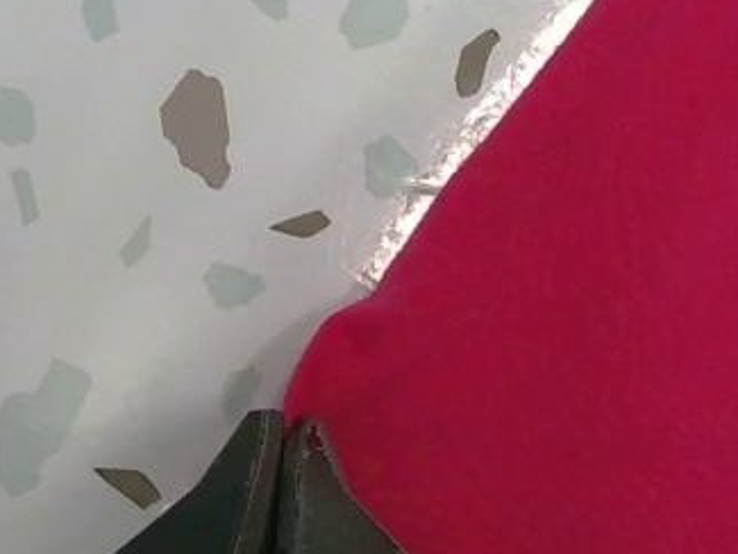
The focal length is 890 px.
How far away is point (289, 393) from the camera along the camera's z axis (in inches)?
6.29

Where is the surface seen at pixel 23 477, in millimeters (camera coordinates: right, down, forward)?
(-63, 37, 159)

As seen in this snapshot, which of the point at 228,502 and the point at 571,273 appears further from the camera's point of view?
the point at 571,273

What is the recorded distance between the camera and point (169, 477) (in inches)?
6.32

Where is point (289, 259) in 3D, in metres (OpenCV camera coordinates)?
(-0.015, -0.003, 0.165)

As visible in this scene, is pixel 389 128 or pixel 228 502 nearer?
pixel 228 502

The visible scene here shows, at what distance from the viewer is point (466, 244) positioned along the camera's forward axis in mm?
162

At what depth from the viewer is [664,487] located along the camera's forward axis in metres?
0.16

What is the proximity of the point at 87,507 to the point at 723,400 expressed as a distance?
0.12 meters

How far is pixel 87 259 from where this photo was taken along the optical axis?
0.16m

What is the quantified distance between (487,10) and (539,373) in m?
0.07

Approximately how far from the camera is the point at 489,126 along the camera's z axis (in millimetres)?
169

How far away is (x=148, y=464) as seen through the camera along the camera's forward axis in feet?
0.53

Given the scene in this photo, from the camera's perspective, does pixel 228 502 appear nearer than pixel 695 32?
Yes

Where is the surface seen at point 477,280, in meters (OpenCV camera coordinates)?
(0.019, 0.001, 0.161)

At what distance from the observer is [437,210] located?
163mm

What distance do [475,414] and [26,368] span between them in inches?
3.26

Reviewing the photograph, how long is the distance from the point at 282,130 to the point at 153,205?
28 millimetres

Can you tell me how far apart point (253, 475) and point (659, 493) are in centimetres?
8.2

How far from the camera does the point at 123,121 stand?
16.6cm

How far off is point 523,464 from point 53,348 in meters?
0.09
